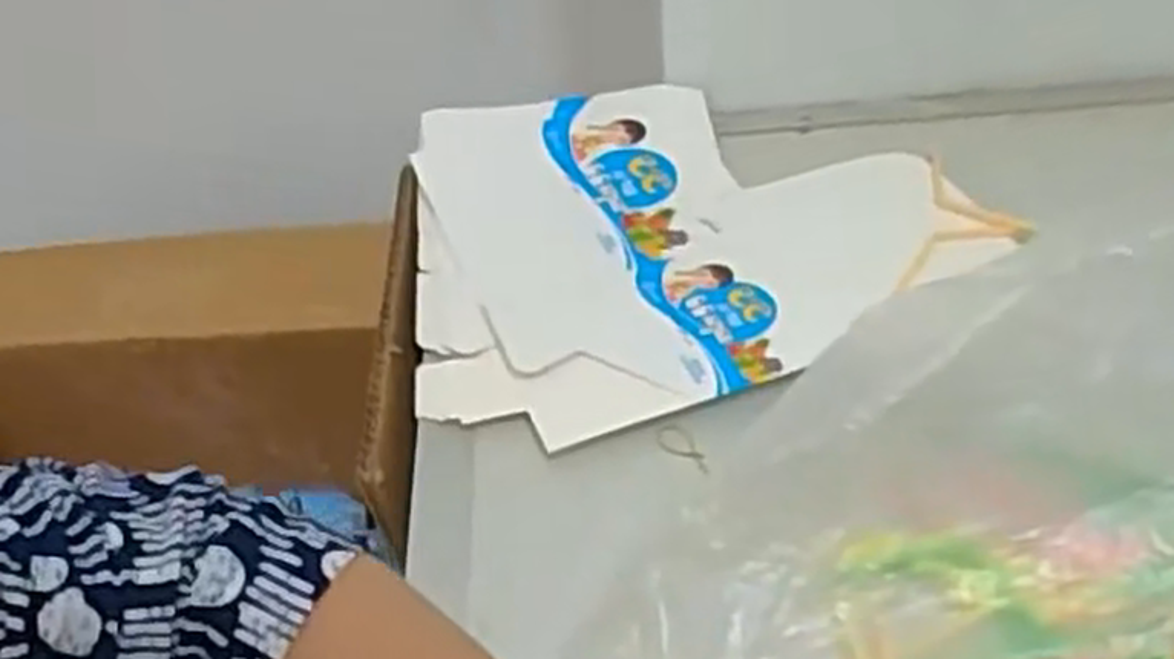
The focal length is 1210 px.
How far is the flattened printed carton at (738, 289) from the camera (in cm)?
62.8
